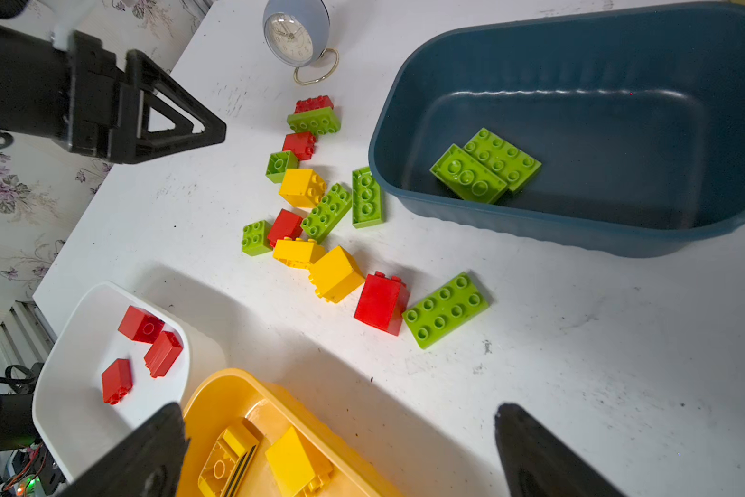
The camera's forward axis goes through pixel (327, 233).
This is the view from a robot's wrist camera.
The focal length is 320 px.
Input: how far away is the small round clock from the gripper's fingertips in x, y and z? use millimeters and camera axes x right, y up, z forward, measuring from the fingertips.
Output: (-52, 305, 304)
